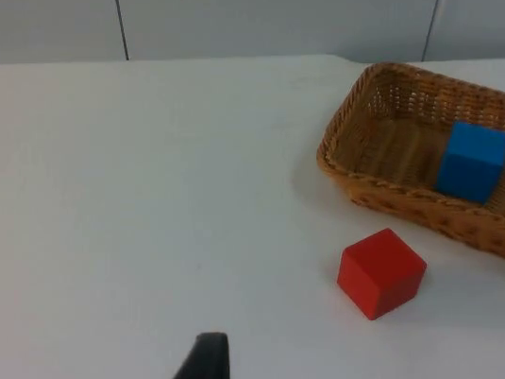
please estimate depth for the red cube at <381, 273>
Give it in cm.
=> 46.4 cm
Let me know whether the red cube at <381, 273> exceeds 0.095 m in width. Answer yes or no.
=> no
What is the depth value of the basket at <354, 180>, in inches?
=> 20.7 in
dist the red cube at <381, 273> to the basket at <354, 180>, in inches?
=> 4.0 in
